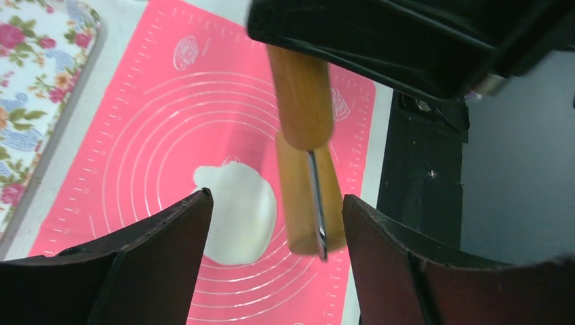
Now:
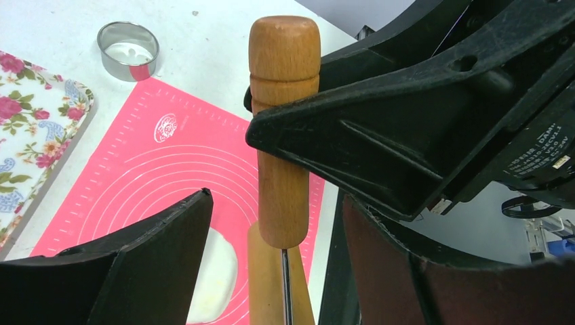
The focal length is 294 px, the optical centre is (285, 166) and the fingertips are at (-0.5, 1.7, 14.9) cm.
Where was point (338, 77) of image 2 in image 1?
out of view
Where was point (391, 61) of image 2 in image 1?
out of view
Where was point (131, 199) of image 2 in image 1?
[155, 134]
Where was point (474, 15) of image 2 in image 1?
out of view
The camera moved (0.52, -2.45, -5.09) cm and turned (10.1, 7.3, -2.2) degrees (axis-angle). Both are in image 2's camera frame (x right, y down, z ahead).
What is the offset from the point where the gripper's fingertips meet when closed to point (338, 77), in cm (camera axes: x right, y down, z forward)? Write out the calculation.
Same point in image 1: out of view, so can't triangulate
Depth ≈ 14.1 cm
Right of the camera = (x − centre x) × depth ÷ focal length = (338 − 285) × 14.1 ÷ 294 = 2.5 cm
Down from the camera = (y − centre y) × depth ÷ focal length = (77 − 166) × 14.1 ÷ 294 = -4.3 cm
Offset = (right, down, depth) − fingertips = (2.5, -4.3, 14.1) − (-0.5, 1.7, 14.9) = (3.0, -6.0, -0.8) cm
Is that point where the fingertips would close? no
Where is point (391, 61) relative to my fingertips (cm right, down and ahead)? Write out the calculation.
Same point in image 1: out of view, so can't triangulate
Depth ≈ 14.1 cm
Right of the camera = (x − centre x) × depth ÷ focal length = (391 − 285) × 14.1 ÷ 294 = 5.1 cm
Down from the camera = (y − centre y) × depth ÷ focal length = (61 − 166) × 14.1 ÷ 294 = -5.0 cm
Offset = (right, down, depth) − fingertips = (5.1, -5.0, 14.1) − (-0.5, 1.7, 14.9) = (5.6, -6.7, -0.8) cm
Is that point where the fingertips would close? no
